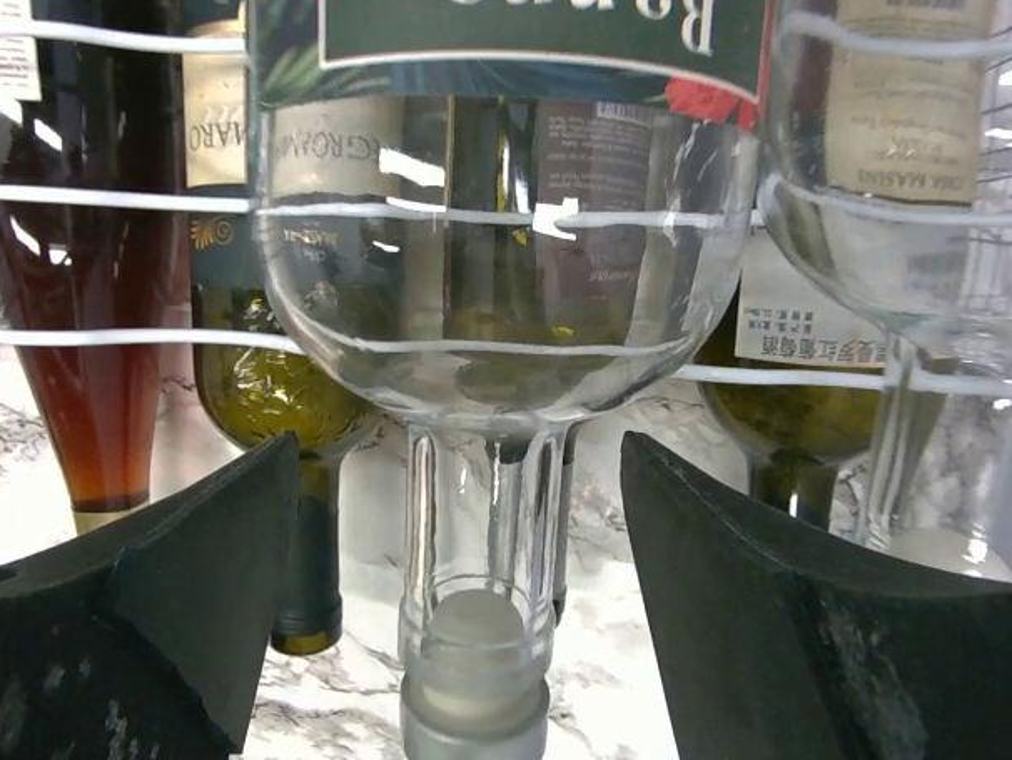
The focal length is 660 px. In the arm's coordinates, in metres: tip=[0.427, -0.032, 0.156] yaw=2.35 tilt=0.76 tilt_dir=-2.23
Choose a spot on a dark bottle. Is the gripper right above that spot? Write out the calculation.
Dark bottle: pixel (60, 112)
Going straight down, the gripper lands at: (457, 449)
Offset right in the picture ≈ -0.143 m
Offset up in the picture ≈ 0.097 m
Picture right, in the arm's axes = (cos(yaw), sin(yaw)) = (cos(2.35), sin(2.35)) = (-0.703, 0.711)
Picture up, in the arm's axes = (-sin(yaw), cos(yaw)) = (-0.711, -0.703)
Move = offset right × picture right + offset up × picture up = -0.143 × (-0.703, 0.711) + 0.097 × (-0.711, -0.703) = (0.032, -0.170) m
Goal = tip + move = (0.427, -0.032) + (0.032, -0.170) = (0.459, -0.202) m
Distance to move = √(0.032² + (-0.170)²) = 0.173 m
Lined up (within 0.02 m)? 0.173 ≥ 0.02, so no
